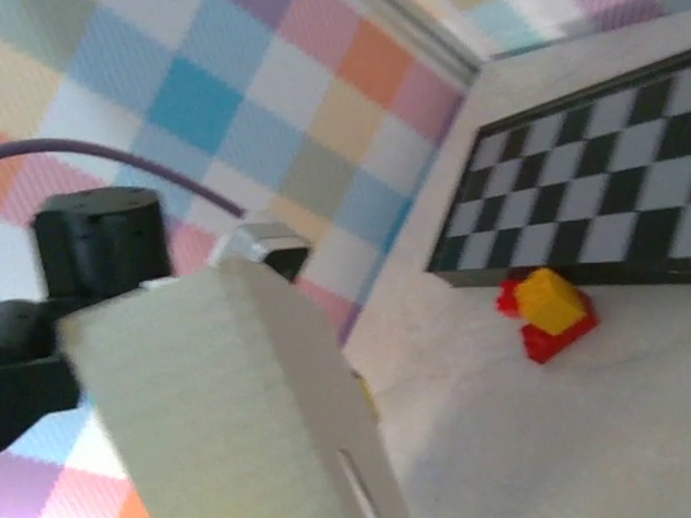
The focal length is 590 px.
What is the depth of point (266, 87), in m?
0.75
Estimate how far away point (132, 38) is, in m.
0.67
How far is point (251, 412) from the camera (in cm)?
10.0
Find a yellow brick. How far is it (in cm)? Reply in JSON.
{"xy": [547, 301], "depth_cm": 44.8}
